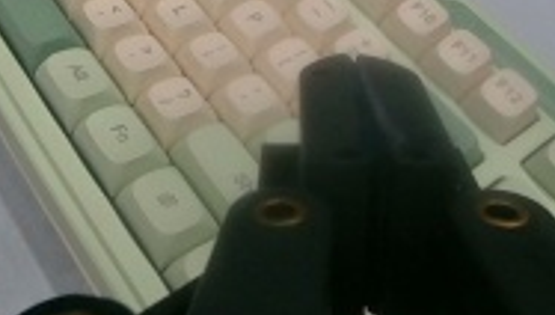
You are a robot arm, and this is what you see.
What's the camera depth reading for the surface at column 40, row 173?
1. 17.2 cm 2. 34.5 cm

1

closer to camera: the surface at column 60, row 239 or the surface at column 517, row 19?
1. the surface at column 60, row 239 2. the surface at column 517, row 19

1

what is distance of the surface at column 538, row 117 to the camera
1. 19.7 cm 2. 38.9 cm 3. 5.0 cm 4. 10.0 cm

1

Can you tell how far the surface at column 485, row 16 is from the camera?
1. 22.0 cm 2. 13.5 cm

1

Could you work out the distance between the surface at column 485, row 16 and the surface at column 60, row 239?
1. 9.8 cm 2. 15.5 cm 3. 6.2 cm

2

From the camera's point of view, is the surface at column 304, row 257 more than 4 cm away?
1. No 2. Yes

2

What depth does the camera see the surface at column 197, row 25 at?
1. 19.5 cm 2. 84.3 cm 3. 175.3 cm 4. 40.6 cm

1

